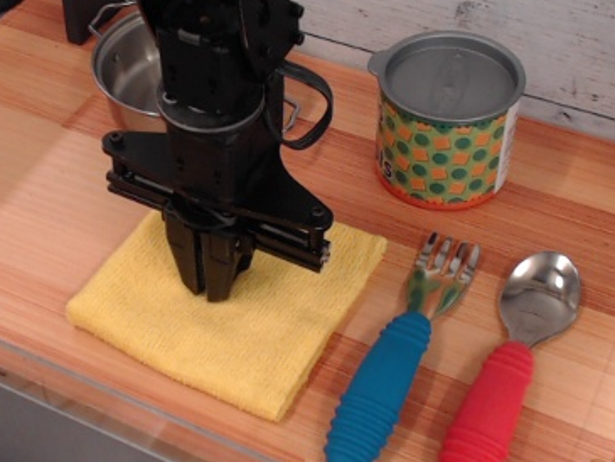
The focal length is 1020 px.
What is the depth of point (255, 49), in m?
0.350
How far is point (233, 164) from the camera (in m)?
0.390
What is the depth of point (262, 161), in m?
0.417
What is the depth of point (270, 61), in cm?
36.7
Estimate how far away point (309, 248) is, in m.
0.411
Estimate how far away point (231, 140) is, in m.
0.380
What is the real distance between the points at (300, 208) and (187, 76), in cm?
7.3
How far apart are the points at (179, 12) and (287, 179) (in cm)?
8.8
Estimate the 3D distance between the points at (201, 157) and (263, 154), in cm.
3.4
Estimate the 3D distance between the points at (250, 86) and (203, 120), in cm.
2.3
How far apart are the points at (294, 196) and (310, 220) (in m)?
0.014
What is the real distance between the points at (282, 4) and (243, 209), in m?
0.085
